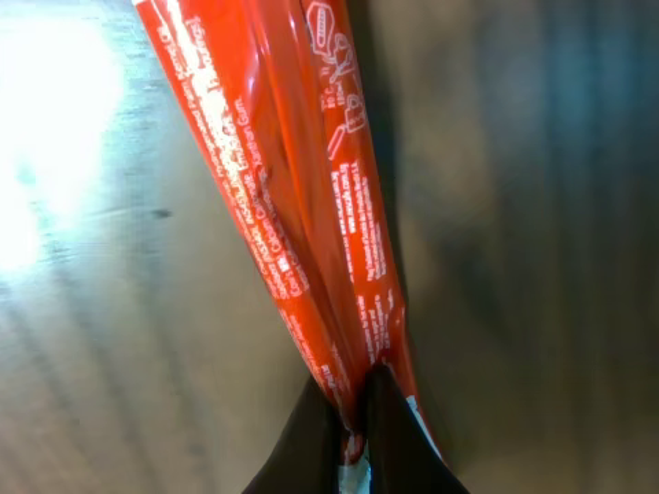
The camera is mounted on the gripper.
How far does point column 387, row 198 lie from the point of view of this shot? (Unit: centimetres) Digits only.
Answer: 8.6
What depth would a depth sensor at the camera report for point column 519, row 243? (Unit: centimetres) Digits only.
Answer: 9.2
Which is farther out, point column 658, row 357 or point column 407, row 70?
Answer: point column 658, row 357
What depth does the camera see point column 538, row 460 at? (Unit: centimetres) Digits only.
Answer: 11.2
Is the separation between point column 191, row 238 and the camera under 21 centimetres? Answer yes or no.
Answer: yes
Tell me how far into the scene point column 73, row 431 sits, measured from the camera. (Unit: centimetres) Digits only.
Answer: 9.6
What's the spatial distance between point column 658, row 357 and point column 519, row 243? (Unit: centimetres) Digits only.
Answer: 5.0
Next, the distance between point column 191, row 238 and point column 387, row 198. (Unit: centimetres) Digits only.
Answer: 3.8
